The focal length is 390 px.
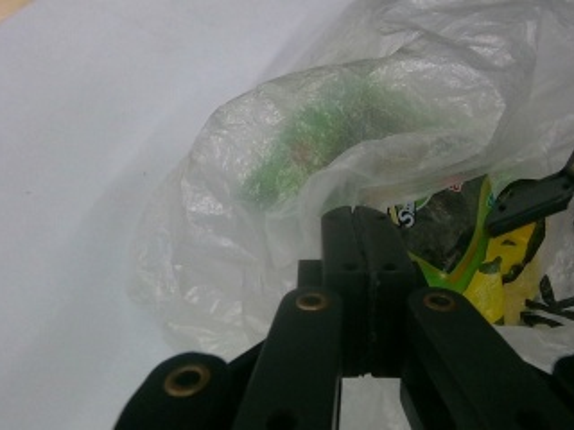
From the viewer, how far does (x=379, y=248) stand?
3.44 inches

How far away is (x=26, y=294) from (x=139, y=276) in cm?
5.0

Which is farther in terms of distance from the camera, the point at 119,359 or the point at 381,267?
the point at 119,359

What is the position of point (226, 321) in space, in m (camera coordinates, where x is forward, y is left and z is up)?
(0.189, 0.028, -0.051)

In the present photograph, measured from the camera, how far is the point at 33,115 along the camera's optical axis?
0.231 m

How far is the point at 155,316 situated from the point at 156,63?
0.160 m

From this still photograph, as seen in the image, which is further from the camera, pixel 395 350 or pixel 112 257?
pixel 112 257

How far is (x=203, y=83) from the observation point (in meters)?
0.254

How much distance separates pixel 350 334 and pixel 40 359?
0.165 metres

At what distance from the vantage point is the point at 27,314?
0.188 meters

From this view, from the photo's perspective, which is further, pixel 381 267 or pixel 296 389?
pixel 381 267

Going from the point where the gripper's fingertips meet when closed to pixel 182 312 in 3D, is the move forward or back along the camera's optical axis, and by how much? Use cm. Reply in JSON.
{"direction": "forward", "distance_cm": 8.1}

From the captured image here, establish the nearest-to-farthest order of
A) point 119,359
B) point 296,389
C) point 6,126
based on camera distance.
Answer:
point 296,389
point 119,359
point 6,126

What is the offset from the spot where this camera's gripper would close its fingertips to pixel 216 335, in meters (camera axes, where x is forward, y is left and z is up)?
(0.075, 0.051, -0.050)

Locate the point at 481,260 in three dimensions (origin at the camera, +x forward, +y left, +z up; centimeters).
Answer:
(19.7, -10.2, -2.4)

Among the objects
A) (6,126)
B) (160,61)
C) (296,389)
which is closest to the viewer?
(296,389)

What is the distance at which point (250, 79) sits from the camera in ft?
0.849

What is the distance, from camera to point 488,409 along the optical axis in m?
0.046

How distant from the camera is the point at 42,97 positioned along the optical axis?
0.777ft

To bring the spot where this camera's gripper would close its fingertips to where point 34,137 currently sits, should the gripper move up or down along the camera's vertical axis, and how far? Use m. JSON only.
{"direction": "up", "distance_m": 0.051}

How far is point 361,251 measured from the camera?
0.089 metres

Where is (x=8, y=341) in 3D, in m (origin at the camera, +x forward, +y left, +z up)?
(0.183, 0.125, -0.057)

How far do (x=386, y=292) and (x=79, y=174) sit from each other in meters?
0.197

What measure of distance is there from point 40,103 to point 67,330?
0.441 ft

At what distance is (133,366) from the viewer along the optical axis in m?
0.184

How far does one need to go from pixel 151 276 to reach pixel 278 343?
0.499ft

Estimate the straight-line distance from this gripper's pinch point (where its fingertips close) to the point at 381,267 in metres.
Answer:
0.032
